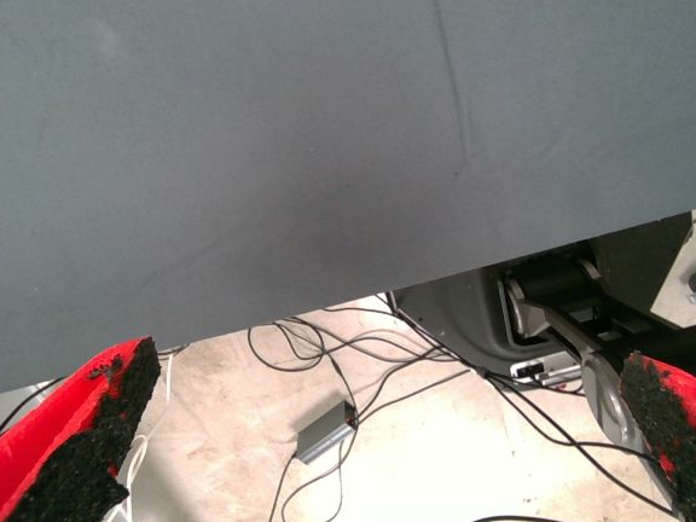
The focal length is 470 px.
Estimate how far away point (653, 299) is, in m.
1.046
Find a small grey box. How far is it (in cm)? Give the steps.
Pixel: (325, 430)
Edges: (294, 455), (356, 410)
Size in pixels = √((356 − 294)² + (455 − 410)²) = 77 px
Real size ≈ 27.7 cm
Distance from the camera = focal length × real size ÷ size in pixels = 470 × 27.7 ÷ 77 = 169.1 cm
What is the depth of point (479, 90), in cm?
27.0
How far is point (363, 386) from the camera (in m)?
1.610
